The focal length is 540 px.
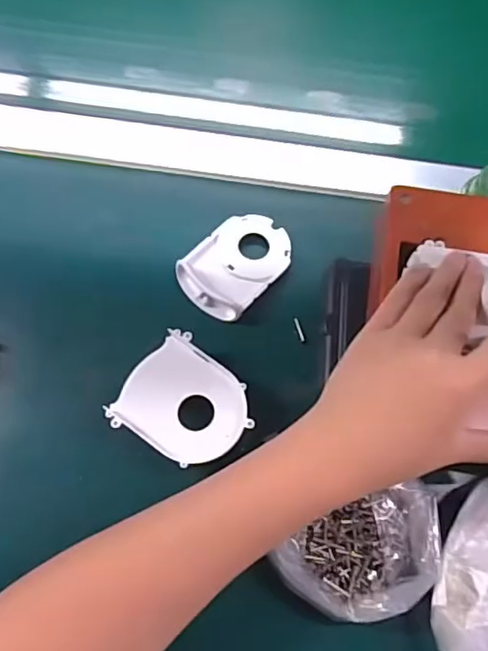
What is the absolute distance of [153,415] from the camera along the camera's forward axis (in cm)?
34.6

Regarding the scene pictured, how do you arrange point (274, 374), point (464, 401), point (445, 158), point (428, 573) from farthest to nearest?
point (445, 158) > point (274, 374) > point (428, 573) > point (464, 401)

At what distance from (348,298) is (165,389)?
138mm

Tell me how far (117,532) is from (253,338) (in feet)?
0.518

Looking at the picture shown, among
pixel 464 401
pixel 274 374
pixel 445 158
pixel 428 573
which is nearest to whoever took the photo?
pixel 464 401

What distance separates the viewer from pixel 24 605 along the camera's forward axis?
0.276 meters

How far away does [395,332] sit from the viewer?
0.288m

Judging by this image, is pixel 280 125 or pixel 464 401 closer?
pixel 464 401

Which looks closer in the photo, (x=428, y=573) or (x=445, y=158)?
(x=428, y=573)

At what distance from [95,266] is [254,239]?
12.1 cm

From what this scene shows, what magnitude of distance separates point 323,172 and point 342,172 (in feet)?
0.051

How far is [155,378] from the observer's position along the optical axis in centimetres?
35.7

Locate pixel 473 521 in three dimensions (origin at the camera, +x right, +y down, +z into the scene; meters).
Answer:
(0.135, 0.116, 0.315)

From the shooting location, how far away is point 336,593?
313mm

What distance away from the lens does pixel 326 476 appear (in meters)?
0.280

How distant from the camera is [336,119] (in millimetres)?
470

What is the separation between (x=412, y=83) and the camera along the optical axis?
1.503 feet

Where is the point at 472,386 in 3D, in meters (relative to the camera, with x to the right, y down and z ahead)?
(0.115, 0.031, 0.269)

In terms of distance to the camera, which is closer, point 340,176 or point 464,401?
point 464,401

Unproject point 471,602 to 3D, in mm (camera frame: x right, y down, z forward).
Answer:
(128, 156, 300)

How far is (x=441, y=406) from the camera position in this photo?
0.270 metres

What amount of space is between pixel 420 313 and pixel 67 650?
9.88 inches

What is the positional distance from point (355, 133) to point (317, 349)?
0.202m
